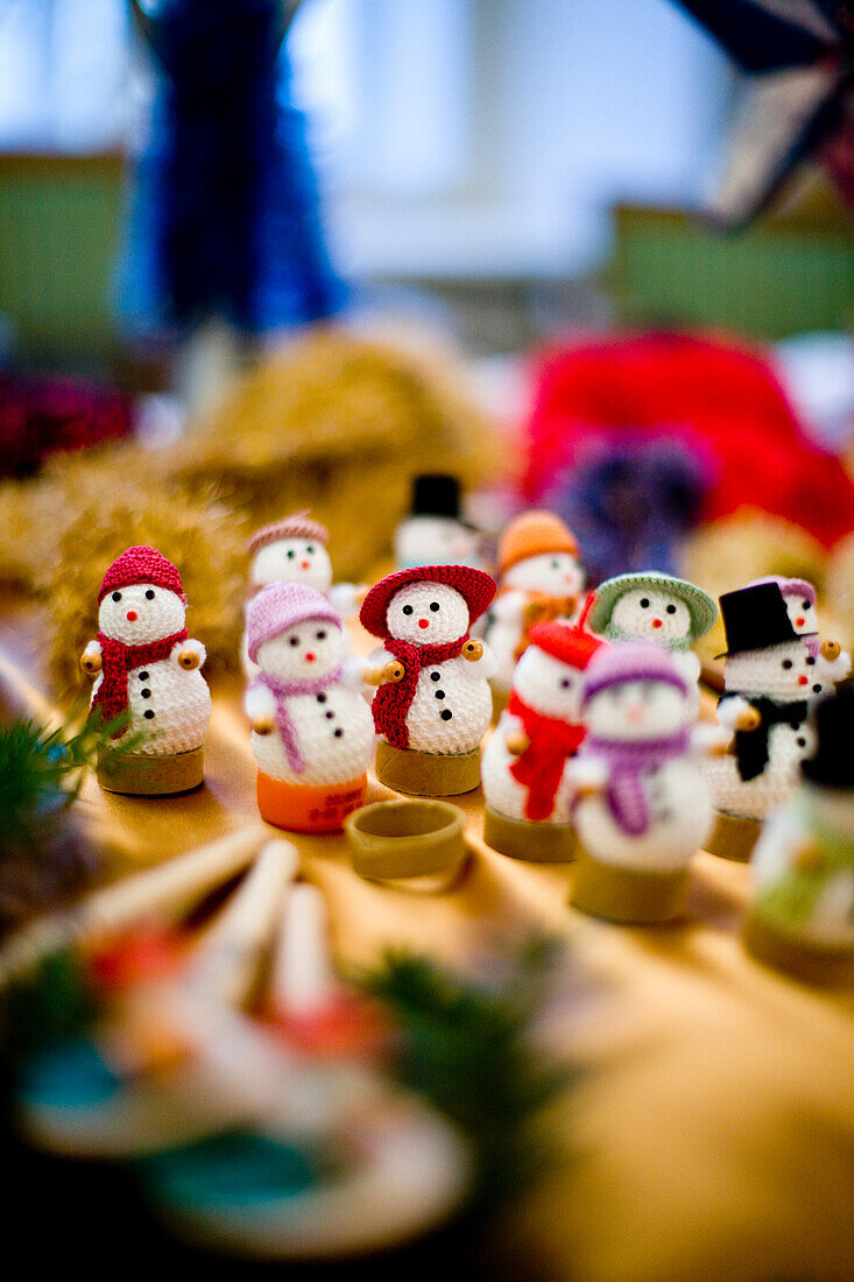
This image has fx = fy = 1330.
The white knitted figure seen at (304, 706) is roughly 4.6 cm across.
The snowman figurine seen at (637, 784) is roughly 4.5 cm across.
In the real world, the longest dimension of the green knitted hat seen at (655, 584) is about 4.8 cm.
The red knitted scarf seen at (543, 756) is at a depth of 50.3 cm.
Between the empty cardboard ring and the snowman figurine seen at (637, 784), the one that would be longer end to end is the snowman figurine.
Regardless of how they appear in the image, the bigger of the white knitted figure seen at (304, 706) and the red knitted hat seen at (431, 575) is the white knitted figure.
